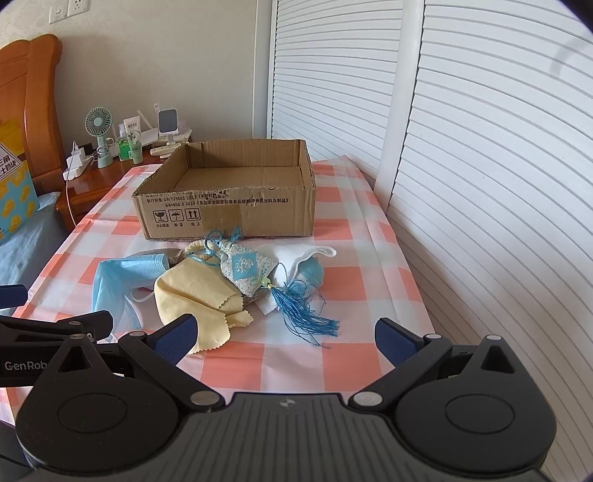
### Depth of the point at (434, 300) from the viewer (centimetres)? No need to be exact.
46 centimeters

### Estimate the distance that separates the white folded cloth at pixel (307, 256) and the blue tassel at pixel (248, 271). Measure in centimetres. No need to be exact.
7 centimeters

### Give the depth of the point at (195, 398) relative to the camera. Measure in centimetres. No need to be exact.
6 centimeters

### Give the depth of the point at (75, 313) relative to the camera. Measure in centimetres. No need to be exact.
27 centimeters

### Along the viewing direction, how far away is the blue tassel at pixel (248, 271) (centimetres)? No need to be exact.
29 centimeters

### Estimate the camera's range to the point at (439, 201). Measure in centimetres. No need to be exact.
40 centimeters

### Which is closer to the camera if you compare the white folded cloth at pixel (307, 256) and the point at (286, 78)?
the white folded cloth at pixel (307, 256)

